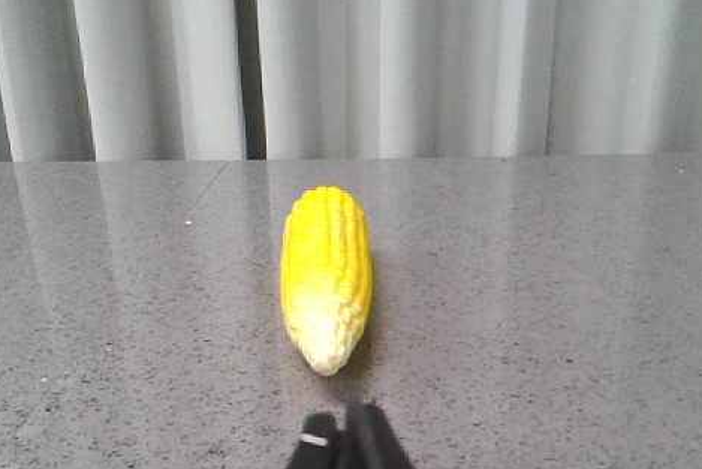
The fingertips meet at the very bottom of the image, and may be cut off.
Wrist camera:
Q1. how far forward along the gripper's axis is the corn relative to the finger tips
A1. Depth-wise, along the approach, the corn lies in front of the fingers by 0.23m.

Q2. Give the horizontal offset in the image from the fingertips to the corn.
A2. Centering the tool tip on the corn calls for a sideways translation of 0.01m to the left.

